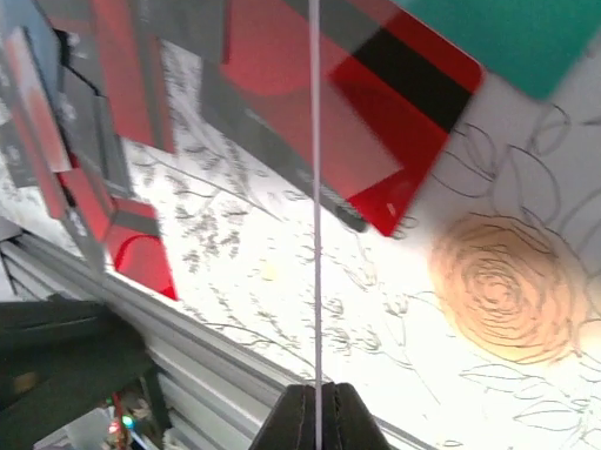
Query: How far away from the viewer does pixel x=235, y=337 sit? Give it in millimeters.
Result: approx. 231 mm
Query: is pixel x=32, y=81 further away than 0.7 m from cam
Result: no
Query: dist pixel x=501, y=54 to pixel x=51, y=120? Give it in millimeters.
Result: approx. 289 mm
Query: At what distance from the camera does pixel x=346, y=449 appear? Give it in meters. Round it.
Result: approx. 0.07 m
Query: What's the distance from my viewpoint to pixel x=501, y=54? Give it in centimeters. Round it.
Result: approx. 10 cm
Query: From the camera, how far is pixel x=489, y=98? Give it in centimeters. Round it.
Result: approx. 11 cm
